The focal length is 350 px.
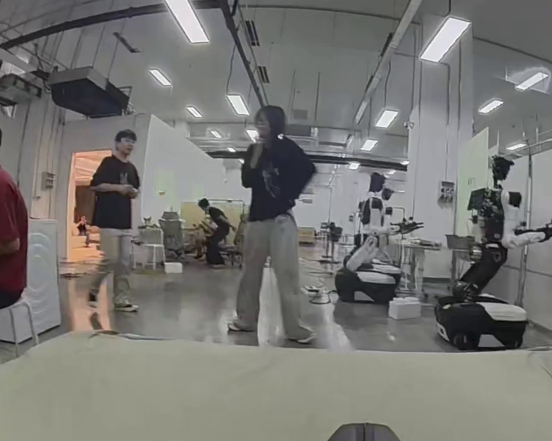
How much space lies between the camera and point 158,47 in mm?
7282

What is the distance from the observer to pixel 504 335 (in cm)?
211.1

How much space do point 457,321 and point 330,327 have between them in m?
1.134

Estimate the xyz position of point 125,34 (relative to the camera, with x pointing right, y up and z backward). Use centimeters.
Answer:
(-356.2, 416.2, -695.0)

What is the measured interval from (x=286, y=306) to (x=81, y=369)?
1915 millimetres

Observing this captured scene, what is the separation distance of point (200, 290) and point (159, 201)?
11.426 feet

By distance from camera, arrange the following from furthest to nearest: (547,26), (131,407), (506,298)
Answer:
(547,26) → (506,298) → (131,407)

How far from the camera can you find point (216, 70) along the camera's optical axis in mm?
7592

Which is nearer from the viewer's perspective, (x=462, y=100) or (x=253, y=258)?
(x=253, y=258)

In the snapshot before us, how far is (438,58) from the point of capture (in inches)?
176.22

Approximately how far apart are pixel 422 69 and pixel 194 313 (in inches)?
235.71

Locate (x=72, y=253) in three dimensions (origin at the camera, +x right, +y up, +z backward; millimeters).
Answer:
(-4506, -527, -7033)

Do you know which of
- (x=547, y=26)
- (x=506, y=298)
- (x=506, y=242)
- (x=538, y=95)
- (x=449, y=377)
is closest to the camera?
(x=449, y=377)

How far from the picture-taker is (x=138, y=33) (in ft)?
22.764

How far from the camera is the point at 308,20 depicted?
6.733 m

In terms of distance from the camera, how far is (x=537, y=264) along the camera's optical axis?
2714 mm

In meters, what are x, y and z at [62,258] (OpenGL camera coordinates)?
(-4.727, -0.613, -6.939)

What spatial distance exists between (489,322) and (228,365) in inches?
83.35

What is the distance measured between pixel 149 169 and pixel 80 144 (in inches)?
74.33

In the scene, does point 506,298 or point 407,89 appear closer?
point 506,298

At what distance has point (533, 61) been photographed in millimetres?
6057

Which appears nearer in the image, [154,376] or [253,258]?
[154,376]

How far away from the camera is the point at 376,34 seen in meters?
6.648
